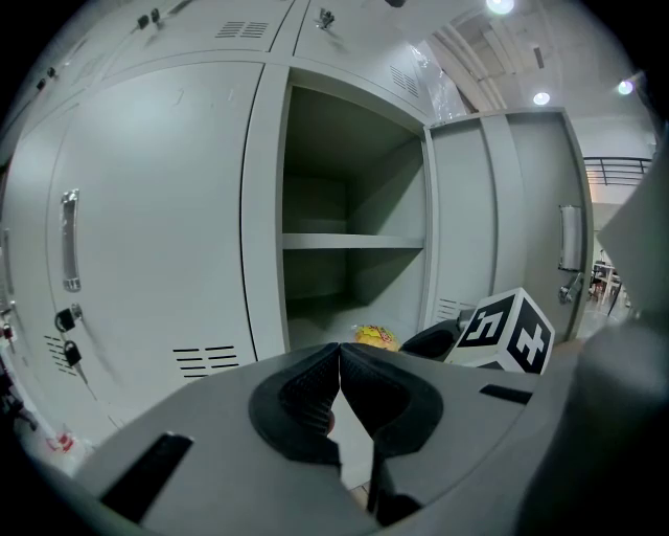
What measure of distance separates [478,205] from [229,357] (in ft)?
1.224

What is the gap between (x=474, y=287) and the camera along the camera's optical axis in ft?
0.651

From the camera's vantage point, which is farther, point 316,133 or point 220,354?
point 316,133

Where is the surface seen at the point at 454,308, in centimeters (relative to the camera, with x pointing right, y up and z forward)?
(20.1, -6.9, 22.7)

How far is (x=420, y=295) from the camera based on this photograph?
1.025 feet

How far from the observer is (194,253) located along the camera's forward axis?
105 millimetres

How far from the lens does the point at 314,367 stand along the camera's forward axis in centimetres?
7.6

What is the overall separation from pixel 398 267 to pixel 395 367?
0.331 metres

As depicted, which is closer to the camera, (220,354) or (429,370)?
(429,370)

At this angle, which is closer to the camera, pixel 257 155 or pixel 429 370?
pixel 429 370

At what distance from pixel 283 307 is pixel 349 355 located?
8.7cm

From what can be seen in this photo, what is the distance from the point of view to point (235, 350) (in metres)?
0.128

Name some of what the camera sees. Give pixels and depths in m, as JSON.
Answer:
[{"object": "packet", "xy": [374, 336], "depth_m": 0.255}]

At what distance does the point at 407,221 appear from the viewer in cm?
33.5

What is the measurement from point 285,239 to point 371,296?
0.363 meters

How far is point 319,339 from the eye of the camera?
325mm

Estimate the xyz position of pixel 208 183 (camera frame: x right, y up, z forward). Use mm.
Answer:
(-106, 70, 102)

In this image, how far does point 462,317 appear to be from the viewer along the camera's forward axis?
0.142m
